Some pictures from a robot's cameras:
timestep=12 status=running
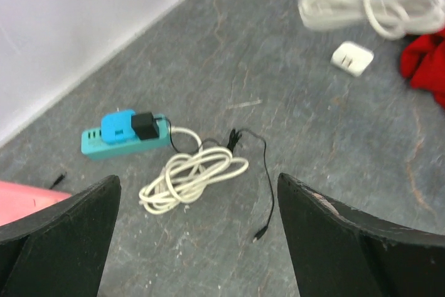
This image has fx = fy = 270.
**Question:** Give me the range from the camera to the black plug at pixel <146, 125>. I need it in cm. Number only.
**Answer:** 43.3

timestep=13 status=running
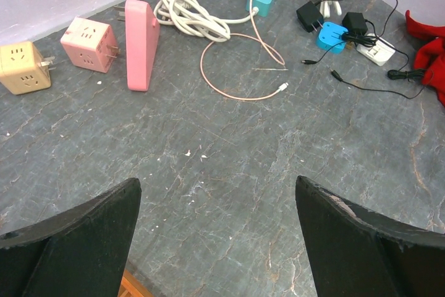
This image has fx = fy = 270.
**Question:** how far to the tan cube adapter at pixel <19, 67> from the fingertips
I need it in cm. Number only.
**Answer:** 40.7

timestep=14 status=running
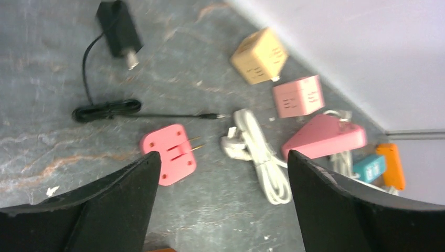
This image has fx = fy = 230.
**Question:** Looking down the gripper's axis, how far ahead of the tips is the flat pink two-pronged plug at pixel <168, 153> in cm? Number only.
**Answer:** 6.5

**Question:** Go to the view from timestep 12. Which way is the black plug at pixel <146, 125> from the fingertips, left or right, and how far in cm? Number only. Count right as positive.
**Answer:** -8.5

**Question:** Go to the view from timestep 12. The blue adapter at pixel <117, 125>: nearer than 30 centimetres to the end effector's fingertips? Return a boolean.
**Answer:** False

